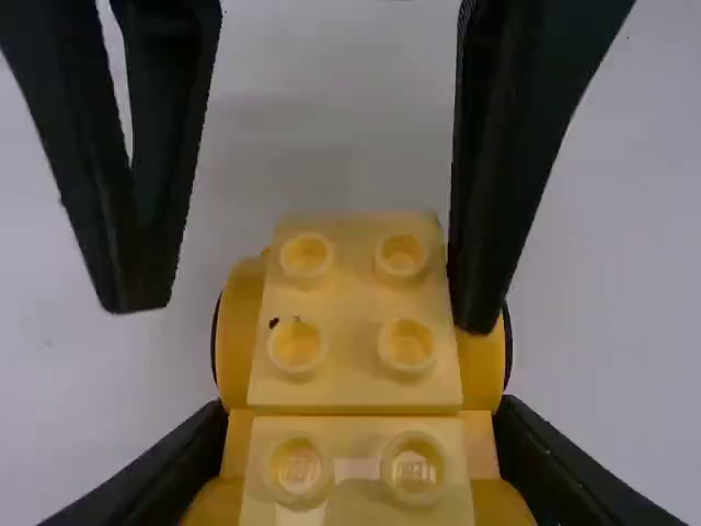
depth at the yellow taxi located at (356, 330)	71 millimeters
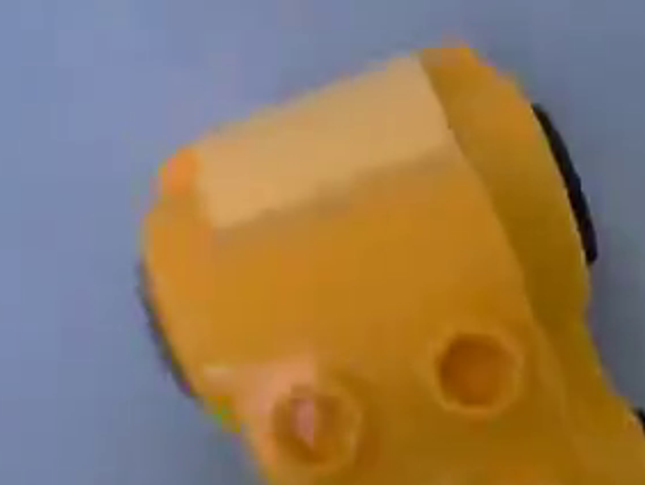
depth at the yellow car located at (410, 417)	98 millimeters
